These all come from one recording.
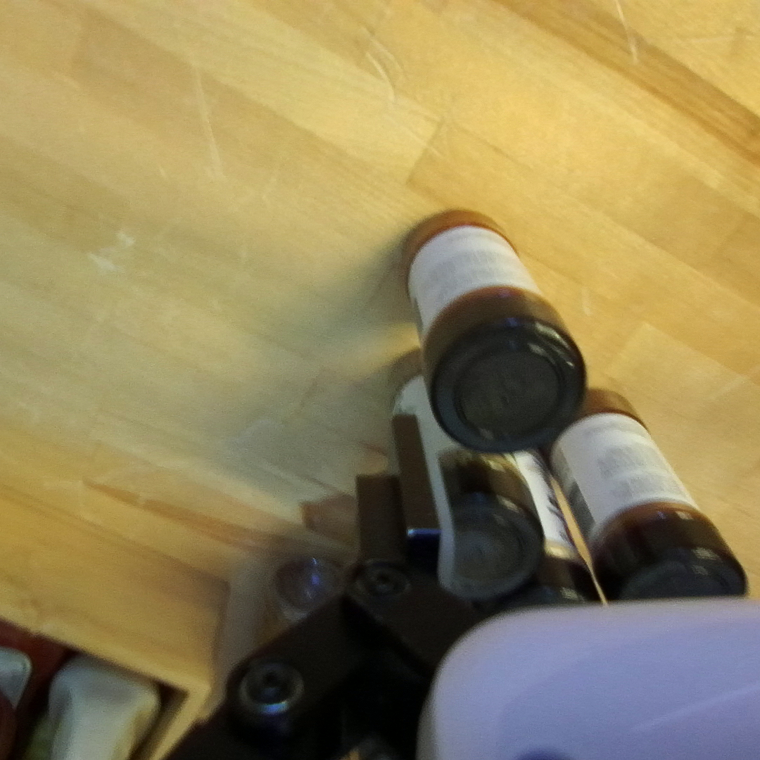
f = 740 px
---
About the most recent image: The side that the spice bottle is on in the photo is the right.
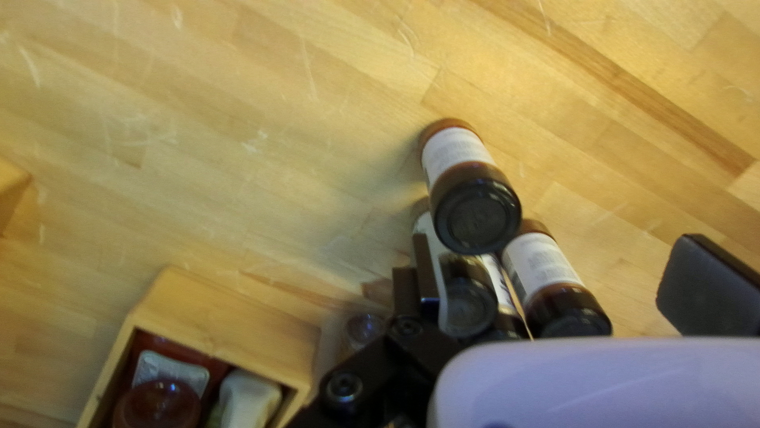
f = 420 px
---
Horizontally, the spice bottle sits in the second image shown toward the right.
